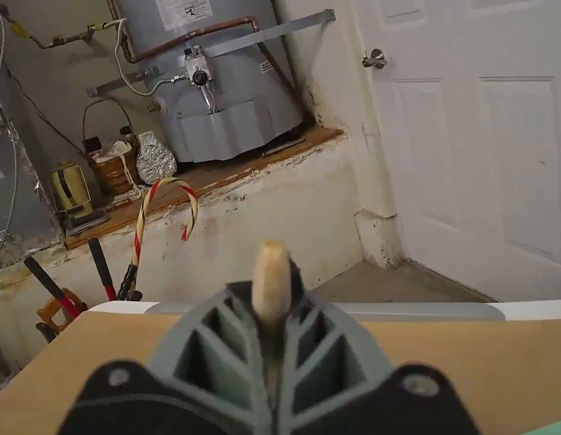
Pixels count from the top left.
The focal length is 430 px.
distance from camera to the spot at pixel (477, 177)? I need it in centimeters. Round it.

The camera is 129 cm from the spot at pixel (477, 177).

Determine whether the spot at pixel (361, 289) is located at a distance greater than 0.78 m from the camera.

yep

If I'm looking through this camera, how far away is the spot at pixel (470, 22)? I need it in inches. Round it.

Its depth is about 42 in.

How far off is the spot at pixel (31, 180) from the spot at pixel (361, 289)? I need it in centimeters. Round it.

approx 131 cm

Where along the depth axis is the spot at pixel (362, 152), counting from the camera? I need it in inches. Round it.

It's 67 in away.

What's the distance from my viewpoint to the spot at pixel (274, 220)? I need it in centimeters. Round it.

That's 169 cm.

